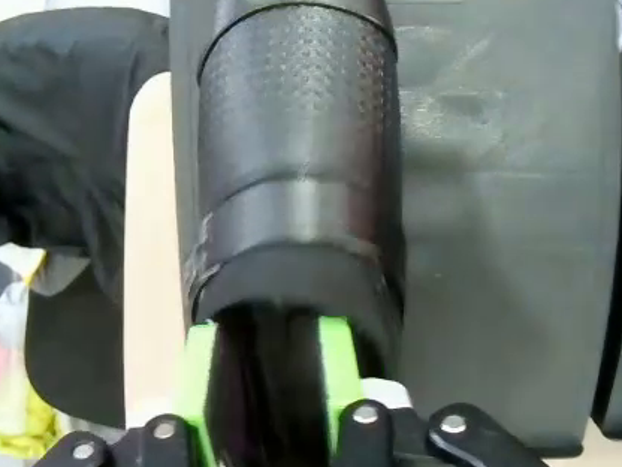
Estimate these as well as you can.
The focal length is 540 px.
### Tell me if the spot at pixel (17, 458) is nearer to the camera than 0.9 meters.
No.

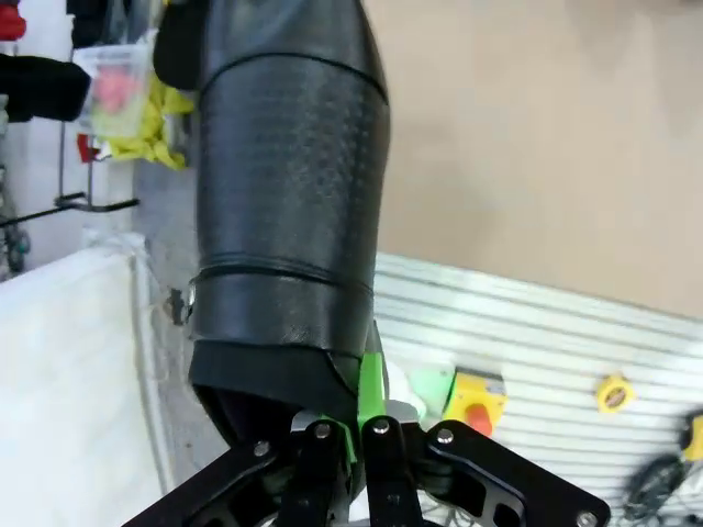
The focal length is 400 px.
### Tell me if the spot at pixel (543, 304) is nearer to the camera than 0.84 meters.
Yes.

